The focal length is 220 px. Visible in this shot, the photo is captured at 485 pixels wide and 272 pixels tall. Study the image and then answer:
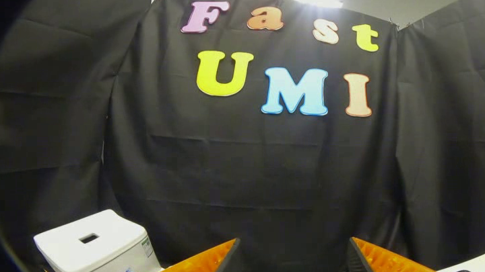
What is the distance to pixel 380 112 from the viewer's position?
110.0 centimetres

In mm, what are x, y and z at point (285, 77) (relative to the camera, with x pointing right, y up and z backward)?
(230, 382, -1193)

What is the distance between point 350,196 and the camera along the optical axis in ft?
3.495

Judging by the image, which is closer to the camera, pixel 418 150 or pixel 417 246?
pixel 417 246

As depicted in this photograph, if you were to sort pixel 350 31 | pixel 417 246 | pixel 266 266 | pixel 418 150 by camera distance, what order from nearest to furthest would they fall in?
pixel 417 246 → pixel 418 150 → pixel 266 266 → pixel 350 31

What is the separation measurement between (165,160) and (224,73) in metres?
0.641

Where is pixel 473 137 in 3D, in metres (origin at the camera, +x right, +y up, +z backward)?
(0.935, 0.017, -0.535)

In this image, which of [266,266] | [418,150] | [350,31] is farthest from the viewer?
[350,31]

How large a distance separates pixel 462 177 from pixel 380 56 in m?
1.035

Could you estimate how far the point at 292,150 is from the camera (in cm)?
112.9

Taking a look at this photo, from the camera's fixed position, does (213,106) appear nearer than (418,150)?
No

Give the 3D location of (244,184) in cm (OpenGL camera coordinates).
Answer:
(0.5, -29.0, -112.5)

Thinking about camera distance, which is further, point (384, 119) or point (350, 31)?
point (350, 31)

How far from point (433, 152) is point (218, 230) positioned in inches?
47.90

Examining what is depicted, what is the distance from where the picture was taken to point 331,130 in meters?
1.129

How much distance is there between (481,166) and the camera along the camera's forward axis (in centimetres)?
47.2

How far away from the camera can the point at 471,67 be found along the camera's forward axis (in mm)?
550

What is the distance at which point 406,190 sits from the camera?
0.827m

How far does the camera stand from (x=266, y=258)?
1058 mm

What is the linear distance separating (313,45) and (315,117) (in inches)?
21.30

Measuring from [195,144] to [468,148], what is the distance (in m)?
1.332

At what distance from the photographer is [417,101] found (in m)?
0.924

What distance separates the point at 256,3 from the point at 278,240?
68.47 inches
